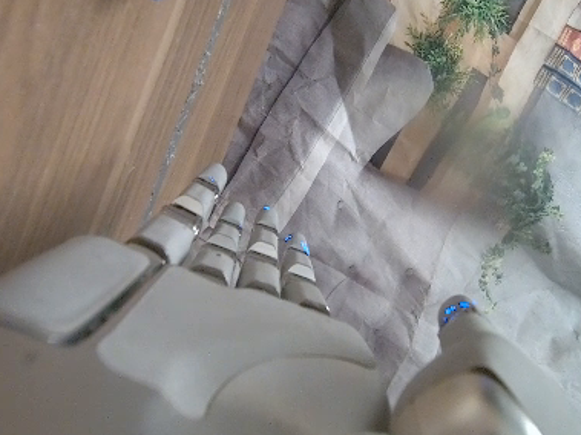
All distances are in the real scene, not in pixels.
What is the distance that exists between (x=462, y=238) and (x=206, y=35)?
50.7 centimetres

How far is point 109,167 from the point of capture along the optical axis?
0.20 metres

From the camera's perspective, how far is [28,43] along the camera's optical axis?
0.365 ft

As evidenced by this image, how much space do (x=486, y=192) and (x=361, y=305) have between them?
0.856 feet

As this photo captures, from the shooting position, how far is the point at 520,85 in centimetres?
52.1

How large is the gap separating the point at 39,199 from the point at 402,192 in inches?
20.33

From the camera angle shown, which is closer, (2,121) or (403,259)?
(2,121)

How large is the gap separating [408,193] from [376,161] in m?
0.07

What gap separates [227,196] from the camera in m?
0.54

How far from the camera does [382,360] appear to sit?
1.830 feet

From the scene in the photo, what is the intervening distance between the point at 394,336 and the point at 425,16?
458 mm

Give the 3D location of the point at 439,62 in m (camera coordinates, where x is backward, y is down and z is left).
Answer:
(-0.506, -0.216, -0.223)

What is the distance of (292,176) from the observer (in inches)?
21.14

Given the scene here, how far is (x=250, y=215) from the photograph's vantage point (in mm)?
544

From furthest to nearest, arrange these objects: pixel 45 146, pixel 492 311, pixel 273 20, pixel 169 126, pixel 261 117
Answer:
pixel 492 311 → pixel 261 117 → pixel 273 20 → pixel 169 126 → pixel 45 146

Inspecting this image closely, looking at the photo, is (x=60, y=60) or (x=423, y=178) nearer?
(x=60, y=60)

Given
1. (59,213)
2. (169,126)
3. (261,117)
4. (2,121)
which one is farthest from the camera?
(261,117)

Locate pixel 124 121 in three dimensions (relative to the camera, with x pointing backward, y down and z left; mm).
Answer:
(-192, -50, 93)

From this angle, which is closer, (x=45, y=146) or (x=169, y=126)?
(x=45, y=146)

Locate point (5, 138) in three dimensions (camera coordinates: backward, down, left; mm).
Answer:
(-118, -25, 98)

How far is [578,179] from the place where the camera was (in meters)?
0.55

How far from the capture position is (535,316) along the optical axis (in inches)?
23.36

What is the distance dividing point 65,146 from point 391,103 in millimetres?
479
